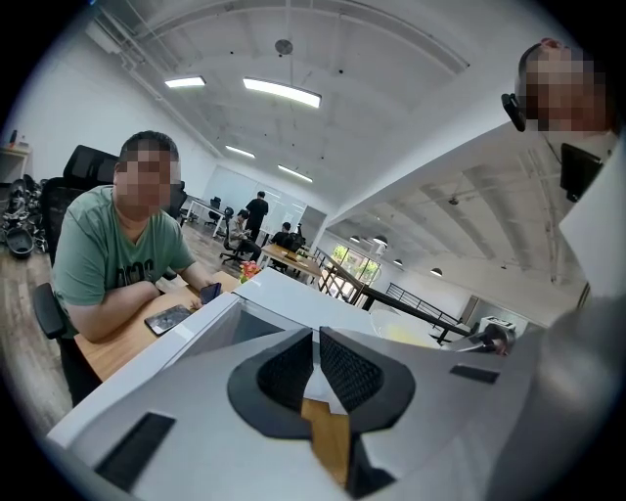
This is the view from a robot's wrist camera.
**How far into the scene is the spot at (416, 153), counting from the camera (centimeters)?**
124.4

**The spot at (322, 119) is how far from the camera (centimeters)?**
262.1

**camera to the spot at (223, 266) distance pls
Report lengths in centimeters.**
257.2

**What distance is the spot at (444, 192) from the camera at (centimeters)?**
278.9

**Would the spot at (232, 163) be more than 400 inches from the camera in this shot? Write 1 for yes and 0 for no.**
0

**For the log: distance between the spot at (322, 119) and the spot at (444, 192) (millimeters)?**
3351

